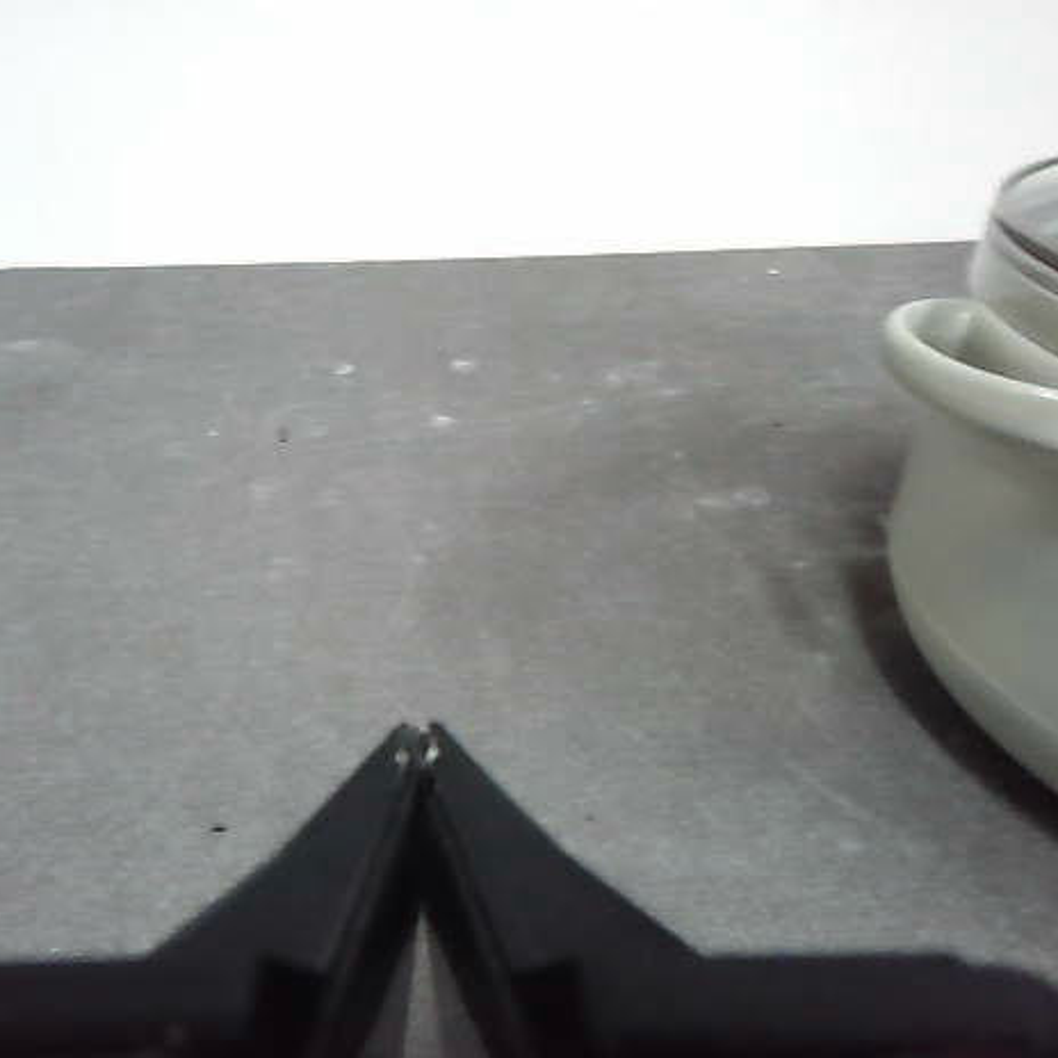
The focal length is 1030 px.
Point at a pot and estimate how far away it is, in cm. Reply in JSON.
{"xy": [1015, 571], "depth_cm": 26.0}
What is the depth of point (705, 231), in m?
0.747
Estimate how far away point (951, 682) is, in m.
0.296
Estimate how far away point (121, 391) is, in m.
0.543
